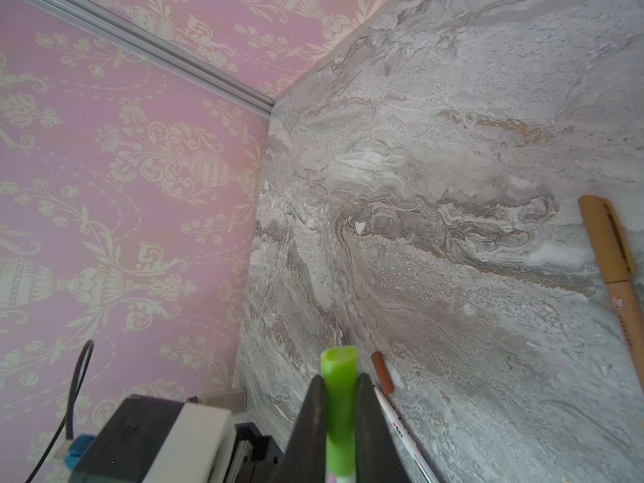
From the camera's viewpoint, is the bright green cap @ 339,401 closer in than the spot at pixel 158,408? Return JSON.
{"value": true}

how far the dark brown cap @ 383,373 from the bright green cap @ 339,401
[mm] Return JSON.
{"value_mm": 246}

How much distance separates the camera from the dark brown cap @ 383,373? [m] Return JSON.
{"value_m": 0.306}

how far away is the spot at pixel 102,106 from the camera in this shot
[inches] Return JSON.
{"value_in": 22.6}

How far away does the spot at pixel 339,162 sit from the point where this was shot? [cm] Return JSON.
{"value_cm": 44.4}

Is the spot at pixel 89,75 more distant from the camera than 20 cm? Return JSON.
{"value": true}

